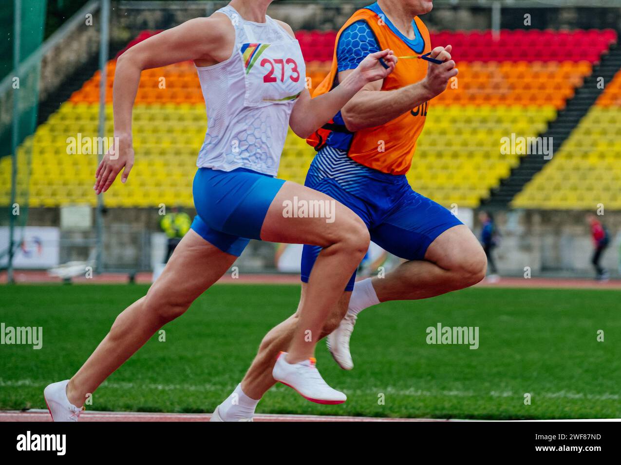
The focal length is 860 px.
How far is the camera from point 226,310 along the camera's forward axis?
13.6 metres

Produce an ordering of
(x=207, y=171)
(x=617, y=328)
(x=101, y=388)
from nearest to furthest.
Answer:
(x=207, y=171), (x=101, y=388), (x=617, y=328)

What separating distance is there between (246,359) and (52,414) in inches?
167

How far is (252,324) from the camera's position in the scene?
1159 centimetres

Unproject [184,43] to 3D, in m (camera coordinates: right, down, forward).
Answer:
(-0.56, -0.83, 3.80)

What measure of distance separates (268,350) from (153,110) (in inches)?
800

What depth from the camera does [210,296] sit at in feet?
52.7

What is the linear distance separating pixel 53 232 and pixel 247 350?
14.2m

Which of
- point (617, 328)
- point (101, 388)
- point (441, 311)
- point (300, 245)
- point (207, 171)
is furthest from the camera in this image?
point (300, 245)

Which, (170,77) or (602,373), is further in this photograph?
(170,77)

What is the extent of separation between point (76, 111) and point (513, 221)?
1194 cm

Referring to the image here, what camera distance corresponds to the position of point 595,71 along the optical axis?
25.2m

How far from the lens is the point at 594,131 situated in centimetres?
2438

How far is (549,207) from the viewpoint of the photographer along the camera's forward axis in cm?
2283

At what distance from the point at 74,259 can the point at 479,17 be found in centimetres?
1369

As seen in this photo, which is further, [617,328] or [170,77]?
[170,77]

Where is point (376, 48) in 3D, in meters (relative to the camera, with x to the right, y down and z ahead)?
(0.34, -0.94, 4.41)

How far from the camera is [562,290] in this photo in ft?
62.6

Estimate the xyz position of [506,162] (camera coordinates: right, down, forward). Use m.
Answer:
(5.50, -1.96, 24.23)

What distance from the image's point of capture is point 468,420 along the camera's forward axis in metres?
5.63

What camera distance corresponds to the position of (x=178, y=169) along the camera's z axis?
77.6ft

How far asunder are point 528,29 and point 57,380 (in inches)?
850
